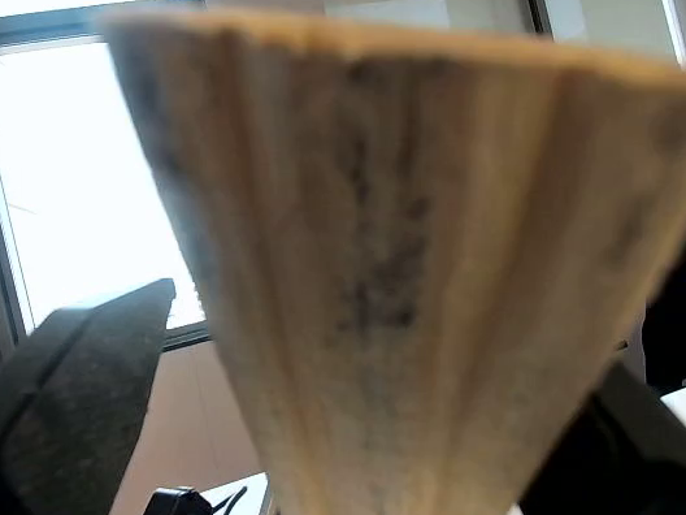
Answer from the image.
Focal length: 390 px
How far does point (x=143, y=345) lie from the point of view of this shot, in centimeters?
8.0 centimeters
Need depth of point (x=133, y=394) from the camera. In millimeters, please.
75 millimeters
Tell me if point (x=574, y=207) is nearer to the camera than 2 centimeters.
no
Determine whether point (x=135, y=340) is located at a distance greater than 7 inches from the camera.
no
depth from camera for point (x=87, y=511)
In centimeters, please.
6.2 centimeters
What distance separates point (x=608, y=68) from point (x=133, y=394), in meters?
0.087 meters
